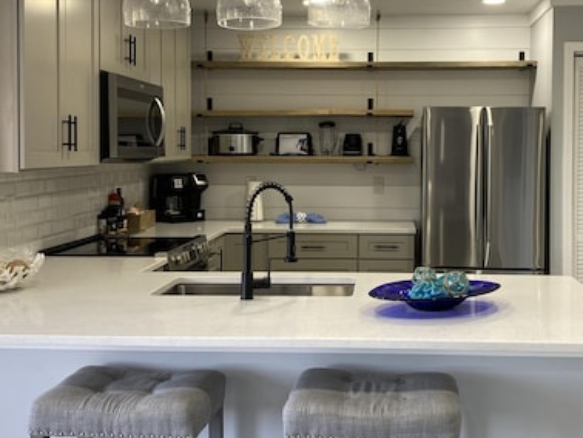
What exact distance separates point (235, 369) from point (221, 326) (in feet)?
0.96

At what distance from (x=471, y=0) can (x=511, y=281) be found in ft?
7.95

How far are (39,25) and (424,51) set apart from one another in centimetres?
301

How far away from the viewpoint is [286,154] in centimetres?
531

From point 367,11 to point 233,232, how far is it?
2781 millimetres

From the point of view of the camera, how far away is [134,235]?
4546 mm

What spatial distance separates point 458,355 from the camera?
7.72 ft

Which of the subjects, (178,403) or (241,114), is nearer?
(178,403)

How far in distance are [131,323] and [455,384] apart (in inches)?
40.1

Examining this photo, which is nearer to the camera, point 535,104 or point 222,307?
point 222,307

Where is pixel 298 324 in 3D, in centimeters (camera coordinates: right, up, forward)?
(2, -33, 227)

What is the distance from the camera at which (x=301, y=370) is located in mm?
2465

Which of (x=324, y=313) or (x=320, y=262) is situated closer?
(x=324, y=313)

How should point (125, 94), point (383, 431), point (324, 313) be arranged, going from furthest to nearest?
point (125, 94) → point (324, 313) → point (383, 431)

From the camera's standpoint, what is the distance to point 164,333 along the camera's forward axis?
220 cm

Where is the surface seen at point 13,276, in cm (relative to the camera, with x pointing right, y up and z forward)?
(-104, -21, 286)

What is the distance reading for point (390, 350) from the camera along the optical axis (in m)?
2.11

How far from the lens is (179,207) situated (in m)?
5.27

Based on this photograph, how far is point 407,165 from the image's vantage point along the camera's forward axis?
17.6 feet

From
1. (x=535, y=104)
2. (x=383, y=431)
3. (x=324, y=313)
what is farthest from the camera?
(x=535, y=104)

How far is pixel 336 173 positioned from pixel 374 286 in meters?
2.65

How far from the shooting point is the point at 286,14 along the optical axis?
527 cm

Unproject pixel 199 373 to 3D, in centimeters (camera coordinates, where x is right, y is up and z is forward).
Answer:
(-28, -48, 232)
